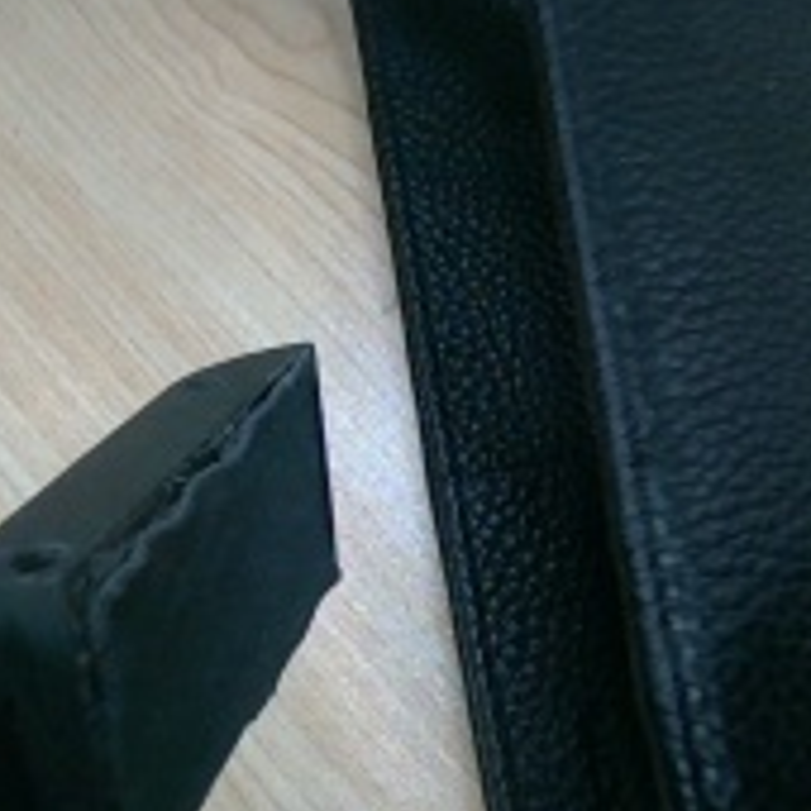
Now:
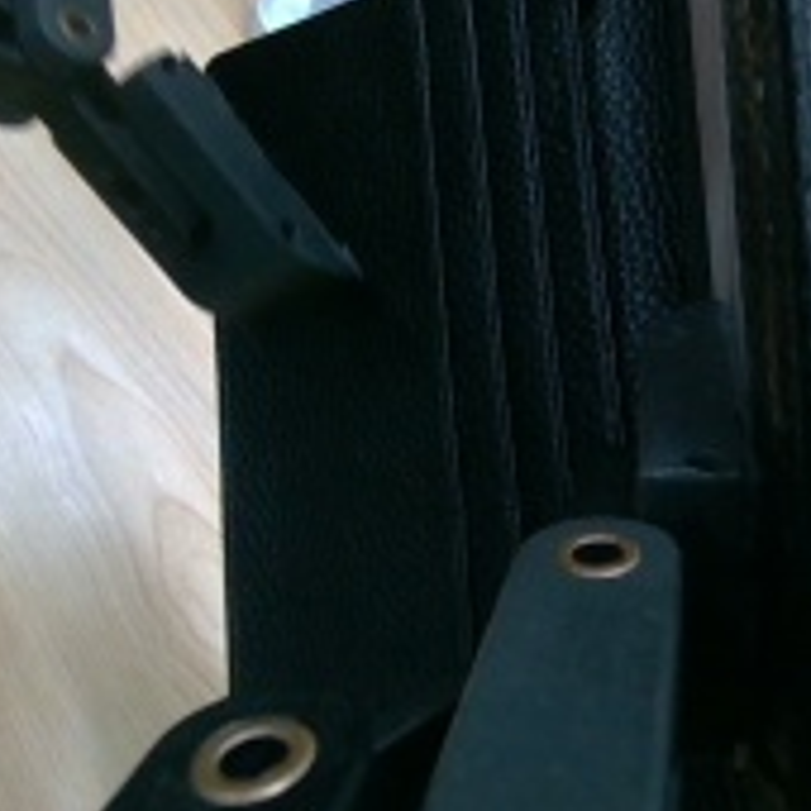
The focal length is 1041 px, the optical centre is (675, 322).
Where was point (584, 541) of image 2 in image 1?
on the gripper
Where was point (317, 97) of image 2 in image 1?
moved
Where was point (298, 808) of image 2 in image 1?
on the gripper
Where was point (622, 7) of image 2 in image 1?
moved
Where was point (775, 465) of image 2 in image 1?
on the gripper
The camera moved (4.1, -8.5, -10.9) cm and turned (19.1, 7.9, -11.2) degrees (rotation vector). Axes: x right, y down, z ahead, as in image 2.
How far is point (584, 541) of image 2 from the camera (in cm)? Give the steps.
In image 1: it moves with the camera, so can't triangulate
Estimated depth ≈ 7.3 cm
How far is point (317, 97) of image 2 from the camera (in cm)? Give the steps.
In image 1: it moved, so can't triangulate
Estimated depth ≈ 19.4 cm
